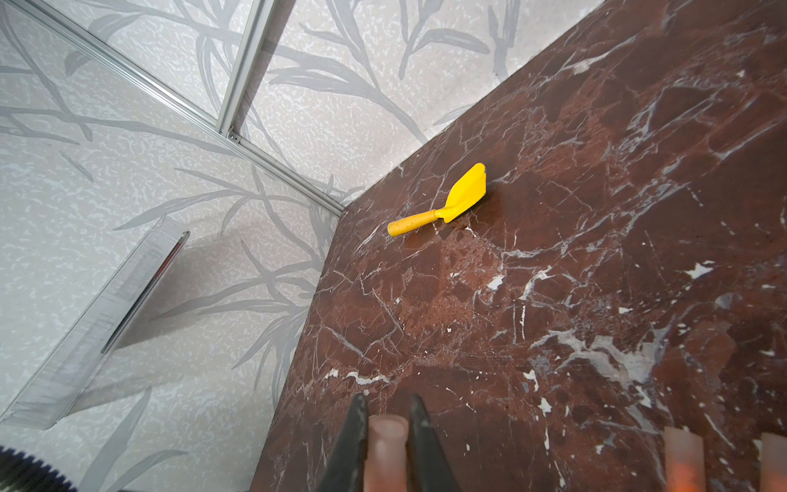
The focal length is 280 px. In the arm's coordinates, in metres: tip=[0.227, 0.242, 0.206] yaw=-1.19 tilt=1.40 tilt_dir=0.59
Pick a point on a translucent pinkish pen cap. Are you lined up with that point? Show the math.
Translucent pinkish pen cap: at (386, 445)
Where the gripper would land, going straight down: (391, 410)
Error right in the picture ≈ -0.003 m
Error up in the picture ≈ -0.010 m
Picture right, in the arm's axes = (cos(yaw), sin(yaw)) = (cos(-1.19), sin(-1.19)) = (0.372, -0.928)
Picture up, in the arm's axes = (-sin(yaw), cos(yaw)) = (0.928, 0.372)
Move = error right × picture right + error up × picture up = -0.003 × (0.372, -0.928) + (-0.010) × (0.928, 0.372) = (-0.010, -0.001) m
Target = tip + move = (0.227, 0.242) + (-0.010, -0.001) = (0.217, 0.241) m
Distance to move = √((-0.010)² + (-0.001)²) = 0.010 m
Lined up (within 0.02 m)? 0.010 < 0.02, so yes
